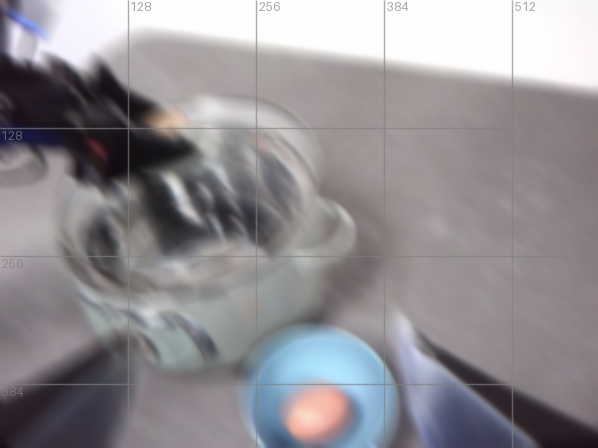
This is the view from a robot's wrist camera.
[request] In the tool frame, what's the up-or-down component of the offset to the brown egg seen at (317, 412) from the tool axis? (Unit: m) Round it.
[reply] 0.19 m down.
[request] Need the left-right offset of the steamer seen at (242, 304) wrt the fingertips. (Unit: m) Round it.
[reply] 0.02 m left.
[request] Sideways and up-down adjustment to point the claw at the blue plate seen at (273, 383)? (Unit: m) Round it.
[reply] 0.00 m right; 0.19 m down.
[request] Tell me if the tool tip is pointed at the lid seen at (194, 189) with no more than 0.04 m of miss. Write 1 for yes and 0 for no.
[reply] 0
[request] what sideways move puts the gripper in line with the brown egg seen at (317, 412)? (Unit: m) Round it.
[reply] 0.04 m right.
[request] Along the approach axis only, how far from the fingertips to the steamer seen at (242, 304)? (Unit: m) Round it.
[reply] 0.22 m.
